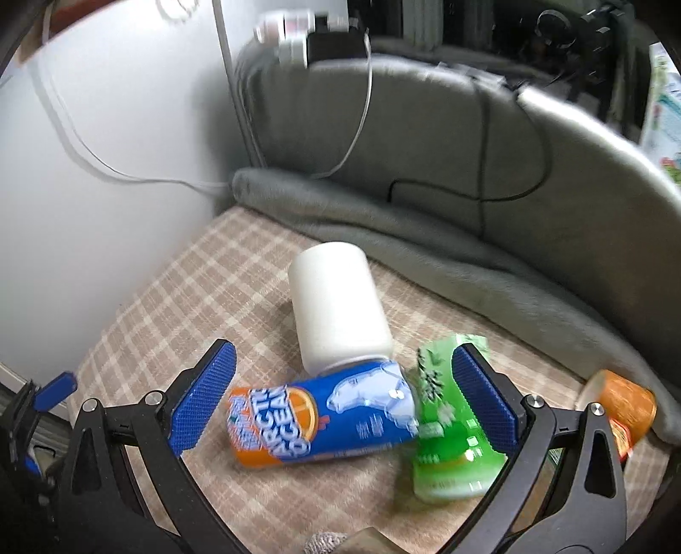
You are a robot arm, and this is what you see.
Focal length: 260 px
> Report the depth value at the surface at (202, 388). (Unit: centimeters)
7.6 centimeters.
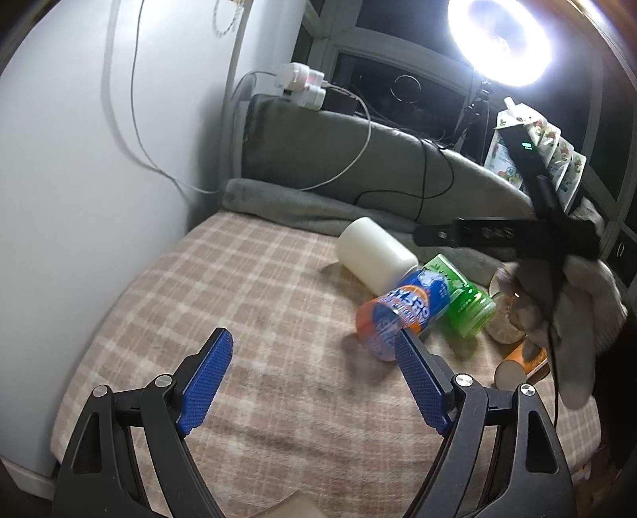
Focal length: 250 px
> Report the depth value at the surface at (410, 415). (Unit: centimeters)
18.4 centimeters.
